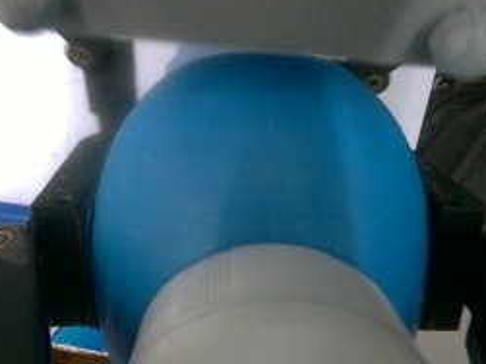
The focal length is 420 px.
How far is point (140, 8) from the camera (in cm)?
6.6
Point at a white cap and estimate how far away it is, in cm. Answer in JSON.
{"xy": [275, 310], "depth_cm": 4.9}
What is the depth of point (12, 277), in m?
0.062
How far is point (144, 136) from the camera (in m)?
0.075
